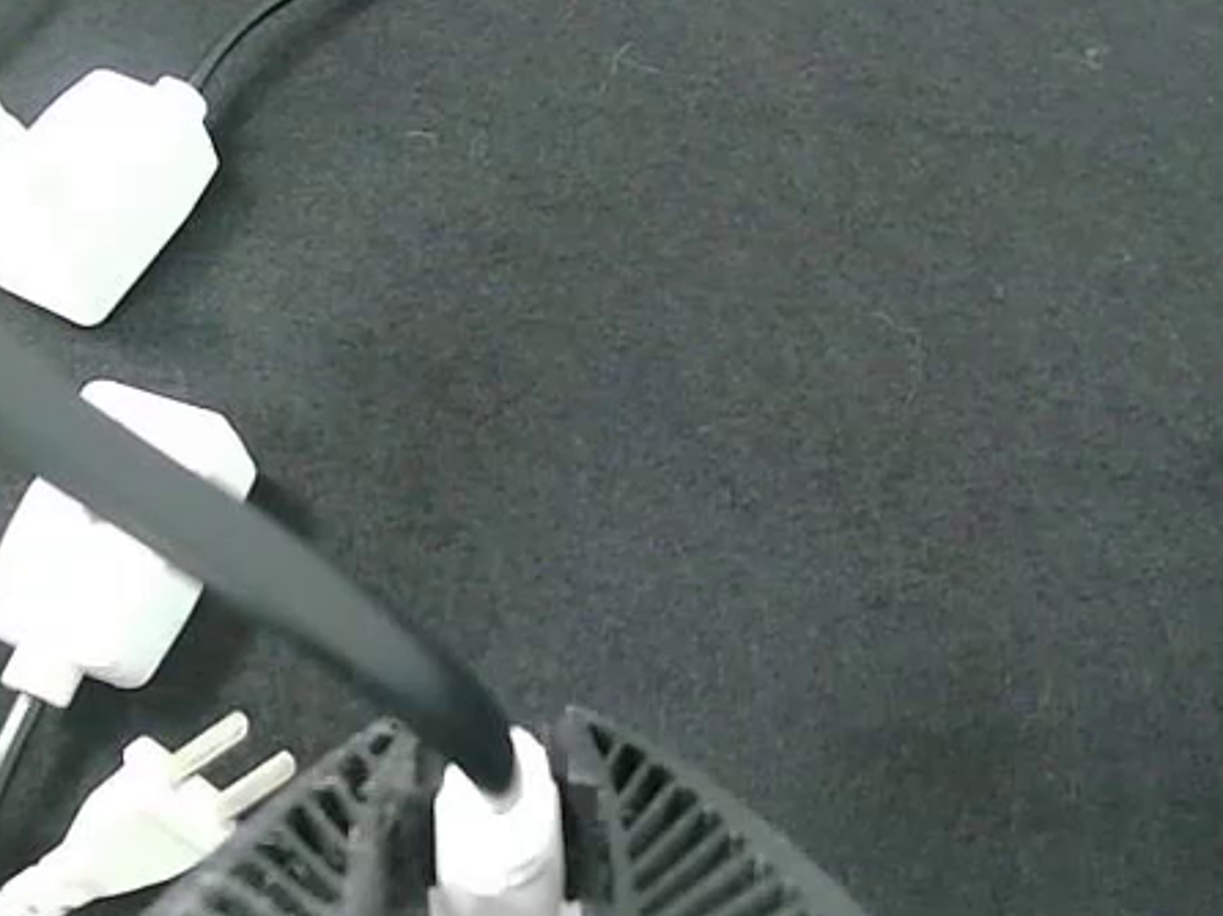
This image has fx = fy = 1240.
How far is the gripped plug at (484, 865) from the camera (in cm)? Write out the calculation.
Actual size ~ 1.2 cm
Edges: (434, 865), (563, 865)
Size in pixels = 563 - 434 = 129 px
Depth = focal length * actual size / size in pixels = 1240 * 1.2 / 129 = 11.5 cm
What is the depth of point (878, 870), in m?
0.197
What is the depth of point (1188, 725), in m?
0.203
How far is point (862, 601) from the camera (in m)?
0.216
